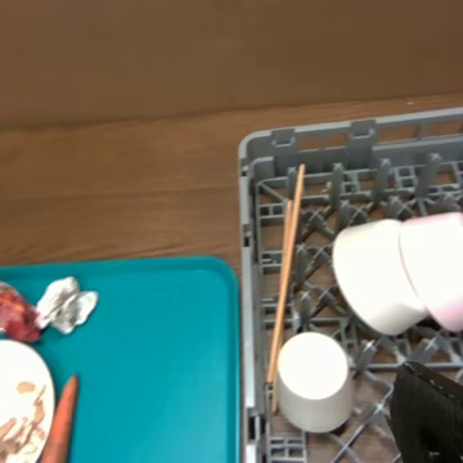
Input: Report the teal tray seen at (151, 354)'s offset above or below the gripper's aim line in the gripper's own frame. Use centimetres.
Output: The gripper should go 28 cm down.
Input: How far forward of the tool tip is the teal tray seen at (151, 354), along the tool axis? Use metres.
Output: 0.33 m along the approach axis.
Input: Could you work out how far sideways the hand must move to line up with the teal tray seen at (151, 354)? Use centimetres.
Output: Something like 5 cm left.
